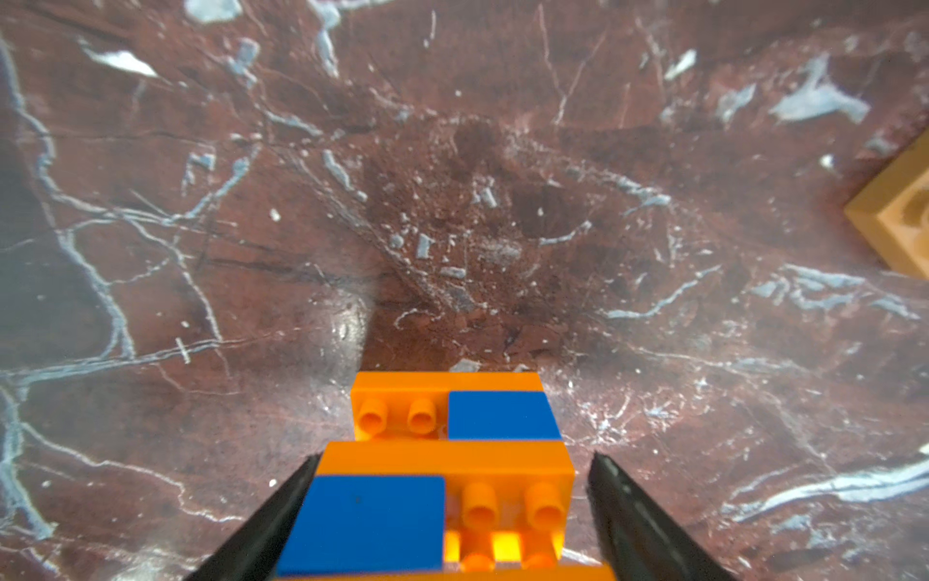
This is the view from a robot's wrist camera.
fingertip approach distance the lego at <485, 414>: 0.5 centimetres
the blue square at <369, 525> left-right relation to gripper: Left
